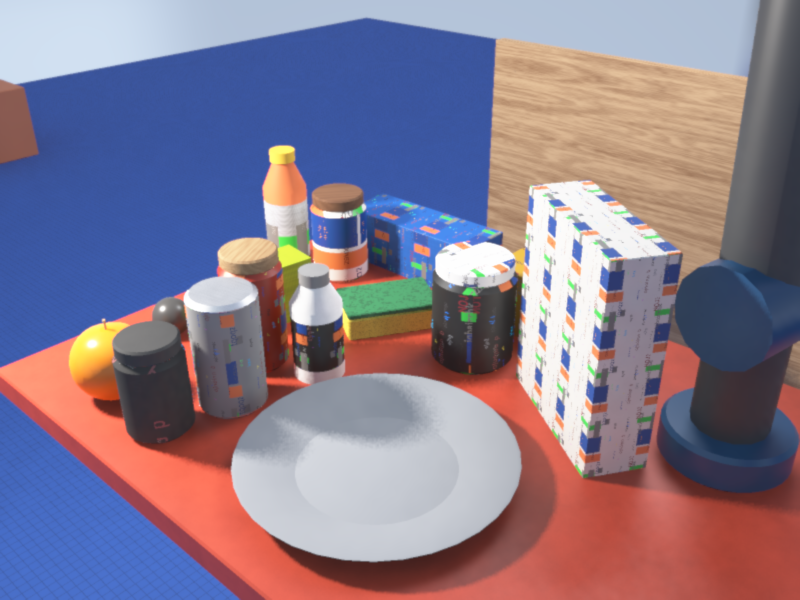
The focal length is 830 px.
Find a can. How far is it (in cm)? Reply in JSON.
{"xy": [227, 346], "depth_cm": 73.9}
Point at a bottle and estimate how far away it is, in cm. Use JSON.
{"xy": [317, 326], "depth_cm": 79.9}
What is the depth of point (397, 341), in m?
0.904
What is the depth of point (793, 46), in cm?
54.7
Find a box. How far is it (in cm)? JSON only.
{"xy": [594, 323], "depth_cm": 64.6}
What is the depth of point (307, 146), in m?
3.888
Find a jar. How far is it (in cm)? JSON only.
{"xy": [340, 231], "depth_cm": 98.8}
